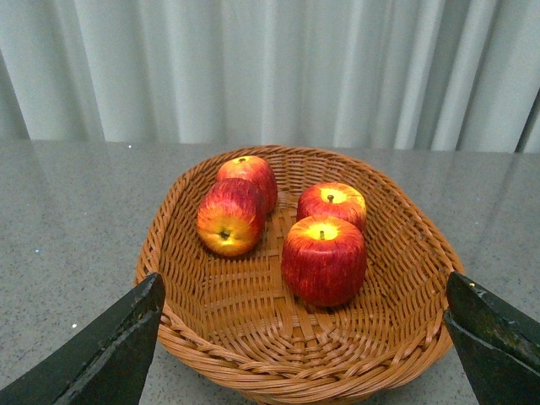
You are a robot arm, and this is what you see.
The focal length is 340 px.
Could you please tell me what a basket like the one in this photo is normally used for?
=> It is normally used for holding or carrying things, such as food.
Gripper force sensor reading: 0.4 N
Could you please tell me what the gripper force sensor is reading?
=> It reads 0.4 N.
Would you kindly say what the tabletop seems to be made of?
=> It seems to be made of grey stone or a stone-like material with small speckles.
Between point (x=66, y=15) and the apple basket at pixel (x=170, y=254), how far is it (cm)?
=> 55.4
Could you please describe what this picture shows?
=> Four red and yellow apples sit in a round brown wicker basket on a grey speckled surface, with a pale curtain behind and dark gripper fingers at the lower edges.
